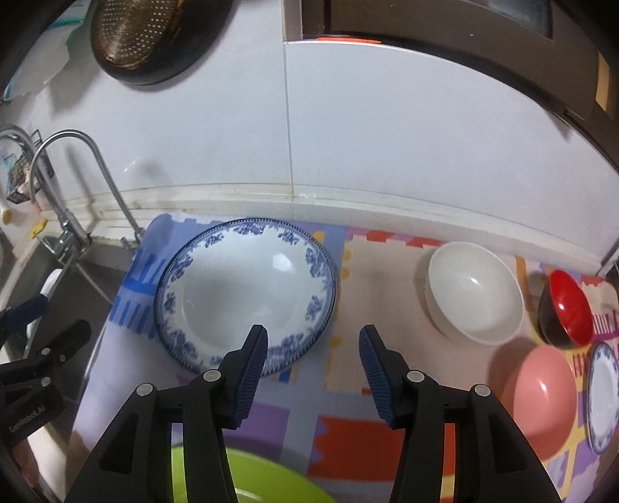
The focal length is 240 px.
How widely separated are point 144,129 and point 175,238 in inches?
7.07

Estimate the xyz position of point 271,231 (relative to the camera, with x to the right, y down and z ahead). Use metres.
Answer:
(-0.056, -0.046, 0.312)

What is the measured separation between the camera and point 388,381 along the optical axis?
2.93 inches

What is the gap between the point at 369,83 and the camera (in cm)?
18.3

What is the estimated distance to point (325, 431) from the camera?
17.4 centimetres

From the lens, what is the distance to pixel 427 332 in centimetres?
23.0

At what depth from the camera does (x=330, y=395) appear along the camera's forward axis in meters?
0.196

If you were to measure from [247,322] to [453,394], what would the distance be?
21.4 cm

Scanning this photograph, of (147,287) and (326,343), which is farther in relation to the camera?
(147,287)

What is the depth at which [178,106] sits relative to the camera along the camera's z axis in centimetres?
21.7

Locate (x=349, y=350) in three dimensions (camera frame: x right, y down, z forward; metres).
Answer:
(0.036, 0.083, 0.223)

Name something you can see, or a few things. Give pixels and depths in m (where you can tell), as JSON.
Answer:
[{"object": "pink bowl", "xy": [542, 398]}, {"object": "metal colander", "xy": [142, 30]}, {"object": "red bowl", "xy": [569, 313]}, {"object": "coloured mat", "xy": [371, 437], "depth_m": 0.169}, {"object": "green plate", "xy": [255, 480]}, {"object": "small blue-rimmed plate", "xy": [603, 394]}]

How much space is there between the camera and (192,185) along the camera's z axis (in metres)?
0.319

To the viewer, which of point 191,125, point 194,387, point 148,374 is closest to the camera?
point 194,387

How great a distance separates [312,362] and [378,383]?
0.476ft

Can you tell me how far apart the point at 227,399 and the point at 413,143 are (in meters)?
0.279

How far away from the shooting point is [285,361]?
20.6 centimetres

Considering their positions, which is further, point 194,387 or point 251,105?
point 251,105
